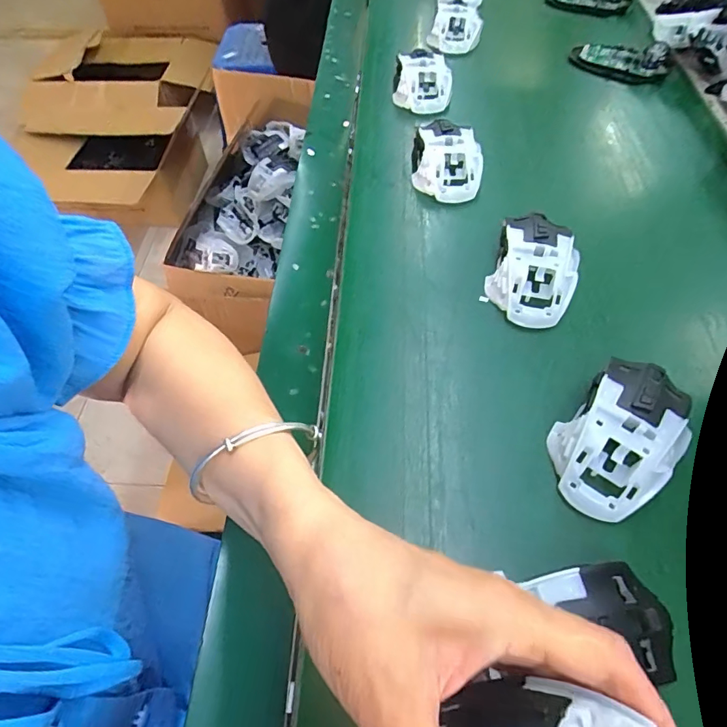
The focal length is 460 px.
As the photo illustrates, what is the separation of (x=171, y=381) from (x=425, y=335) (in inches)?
7.40

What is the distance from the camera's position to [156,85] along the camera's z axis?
1.584m

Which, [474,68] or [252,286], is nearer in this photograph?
[474,68]

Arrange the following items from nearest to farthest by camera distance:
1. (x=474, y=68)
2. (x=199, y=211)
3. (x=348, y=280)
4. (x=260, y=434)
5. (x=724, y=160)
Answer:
(x=260, y=434) < (x=348, y=280) < (x=724, y=160) < (x=474, y=68) < (x=199, y=211)

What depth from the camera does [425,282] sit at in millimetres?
394

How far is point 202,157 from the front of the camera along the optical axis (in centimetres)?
157.6

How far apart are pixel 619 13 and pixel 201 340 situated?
2.628 ft

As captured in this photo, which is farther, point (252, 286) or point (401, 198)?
point (252, 286)

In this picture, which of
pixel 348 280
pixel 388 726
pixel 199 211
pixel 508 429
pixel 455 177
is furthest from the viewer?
pixel 199 211

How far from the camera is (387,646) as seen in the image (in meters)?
0.143

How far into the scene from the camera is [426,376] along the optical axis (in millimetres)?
341

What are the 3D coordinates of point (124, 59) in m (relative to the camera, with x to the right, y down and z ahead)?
(-0.832, -1.057, 1.607)

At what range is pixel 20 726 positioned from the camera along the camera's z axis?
6.21 inches

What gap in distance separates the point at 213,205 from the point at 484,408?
0.786 metres

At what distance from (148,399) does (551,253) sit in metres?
0.306

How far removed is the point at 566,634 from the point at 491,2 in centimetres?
97.1

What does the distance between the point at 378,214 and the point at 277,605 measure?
1.133ft

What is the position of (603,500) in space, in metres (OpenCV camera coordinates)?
(0.143, 0.082, 0.275)

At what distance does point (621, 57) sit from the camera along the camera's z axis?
0.581 metres

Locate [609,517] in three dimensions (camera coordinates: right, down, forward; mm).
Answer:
(146, 91, 274)

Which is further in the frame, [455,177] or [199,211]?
[199,211]

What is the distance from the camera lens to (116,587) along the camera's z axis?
22.6 centimetres

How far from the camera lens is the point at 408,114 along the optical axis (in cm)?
53.3
